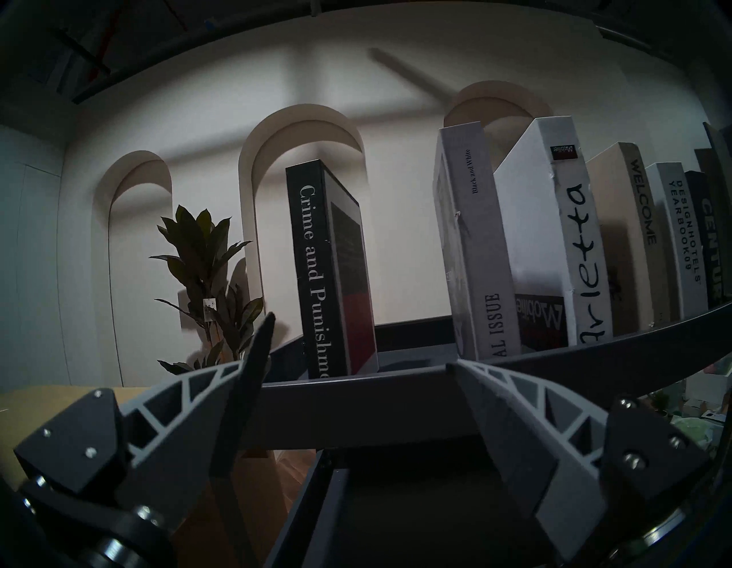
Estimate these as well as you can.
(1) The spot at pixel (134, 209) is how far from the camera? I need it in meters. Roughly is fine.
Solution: 1.91 meters
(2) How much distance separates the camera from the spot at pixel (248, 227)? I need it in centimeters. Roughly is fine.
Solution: 174 centimeters
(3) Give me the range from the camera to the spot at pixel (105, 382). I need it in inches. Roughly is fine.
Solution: 68 inches
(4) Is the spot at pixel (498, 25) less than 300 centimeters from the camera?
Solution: yes
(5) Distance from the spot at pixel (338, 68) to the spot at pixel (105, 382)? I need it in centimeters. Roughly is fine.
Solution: 273 centimeters
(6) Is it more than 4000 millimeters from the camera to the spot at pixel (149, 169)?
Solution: no
